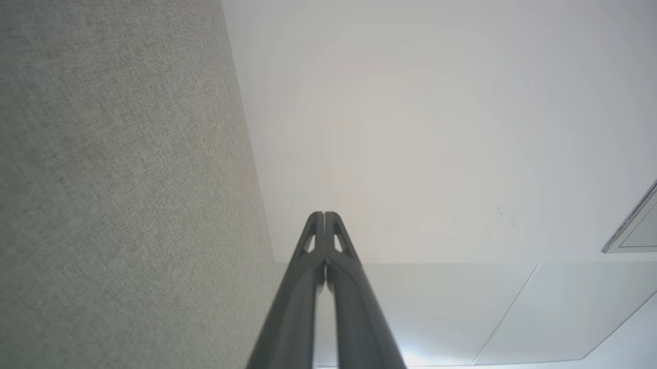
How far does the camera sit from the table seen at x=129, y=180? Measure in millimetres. About 160 millimetres
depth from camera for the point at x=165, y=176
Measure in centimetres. About 19.2 centimetres
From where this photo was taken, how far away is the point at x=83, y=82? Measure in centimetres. About 13.0 centimetres
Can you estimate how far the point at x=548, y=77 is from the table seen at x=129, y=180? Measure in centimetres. About 64.4 centimetres
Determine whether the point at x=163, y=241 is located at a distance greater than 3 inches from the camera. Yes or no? Yes
